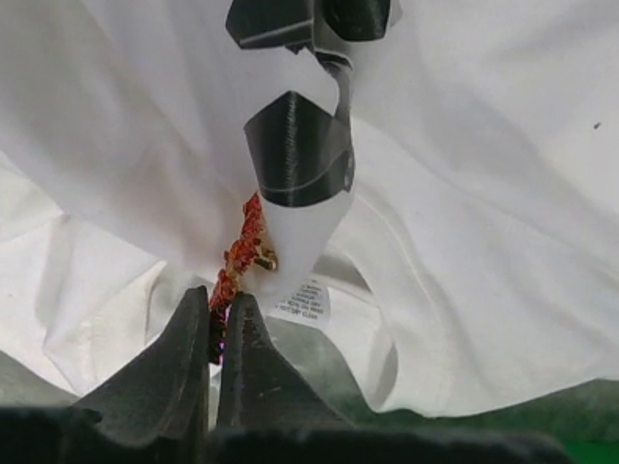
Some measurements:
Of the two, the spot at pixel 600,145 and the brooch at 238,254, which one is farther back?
The spot at pixel 600,145
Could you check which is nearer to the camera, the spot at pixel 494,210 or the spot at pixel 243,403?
The spot at pixel 243,403
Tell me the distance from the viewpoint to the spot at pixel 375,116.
0.232 metres
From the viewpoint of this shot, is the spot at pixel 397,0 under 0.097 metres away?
No
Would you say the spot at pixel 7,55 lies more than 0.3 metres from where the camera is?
No
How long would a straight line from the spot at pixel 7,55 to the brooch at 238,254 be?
0.095 metres
